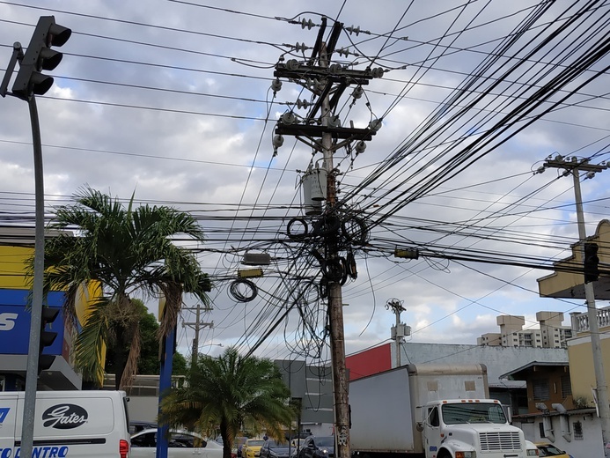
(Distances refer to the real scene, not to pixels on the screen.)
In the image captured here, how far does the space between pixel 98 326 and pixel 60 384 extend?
6.26 m

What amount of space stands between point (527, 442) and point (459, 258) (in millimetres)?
5593

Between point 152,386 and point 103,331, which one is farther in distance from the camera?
point 152,386

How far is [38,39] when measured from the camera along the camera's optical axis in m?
7.79

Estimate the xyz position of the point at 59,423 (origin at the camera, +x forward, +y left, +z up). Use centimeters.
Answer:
(1203, 435, -344)

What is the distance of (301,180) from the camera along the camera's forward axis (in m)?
17.4

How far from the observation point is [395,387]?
2055cm

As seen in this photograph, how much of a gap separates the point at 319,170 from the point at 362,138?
1.82 meters

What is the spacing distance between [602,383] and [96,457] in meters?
16.4

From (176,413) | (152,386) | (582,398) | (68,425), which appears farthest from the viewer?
(152,386)

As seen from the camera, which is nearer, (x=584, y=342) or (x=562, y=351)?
(x=584, y=342)

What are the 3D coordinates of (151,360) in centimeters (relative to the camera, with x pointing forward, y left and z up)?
(4747, 1070, -920)

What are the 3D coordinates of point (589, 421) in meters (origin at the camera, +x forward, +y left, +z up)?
(25.72, -10.76, -7.28)

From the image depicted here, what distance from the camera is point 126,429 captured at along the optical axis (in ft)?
40.7

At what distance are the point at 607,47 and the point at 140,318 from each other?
417 inches

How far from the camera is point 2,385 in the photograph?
53.4ft

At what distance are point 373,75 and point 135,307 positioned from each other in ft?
27.6

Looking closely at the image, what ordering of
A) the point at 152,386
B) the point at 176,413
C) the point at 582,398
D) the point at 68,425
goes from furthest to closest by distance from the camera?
the point at 152,386 → the point at 582,398 → the point at 176,413 → the point at 68,425

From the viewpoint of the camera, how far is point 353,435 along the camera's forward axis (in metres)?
23.9

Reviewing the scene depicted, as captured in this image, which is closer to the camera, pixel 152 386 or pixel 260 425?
pixel 260 425

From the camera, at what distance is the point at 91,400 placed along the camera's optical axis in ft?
40.4

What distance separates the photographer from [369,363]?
1924 inches

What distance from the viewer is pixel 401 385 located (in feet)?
66.1
